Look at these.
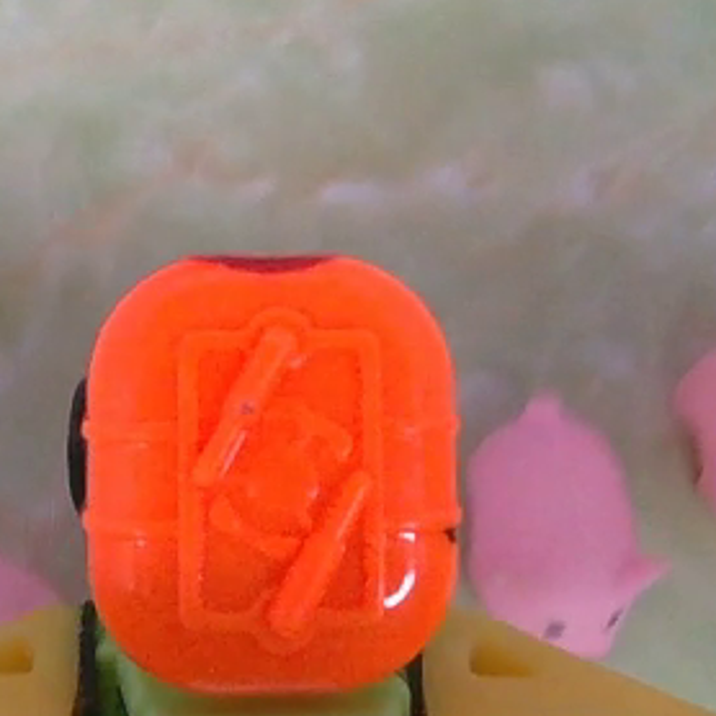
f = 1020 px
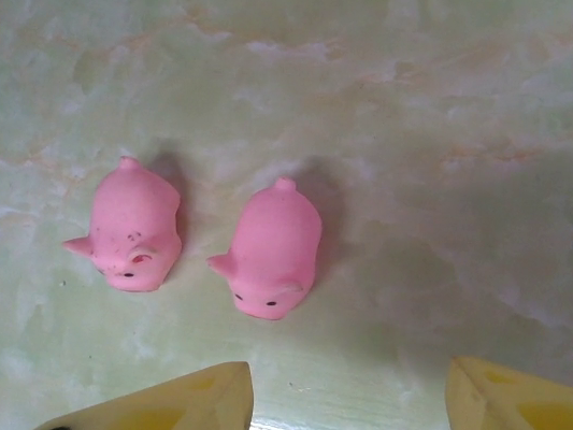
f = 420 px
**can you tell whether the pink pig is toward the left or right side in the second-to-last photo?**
right

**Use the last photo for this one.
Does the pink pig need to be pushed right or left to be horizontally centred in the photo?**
right

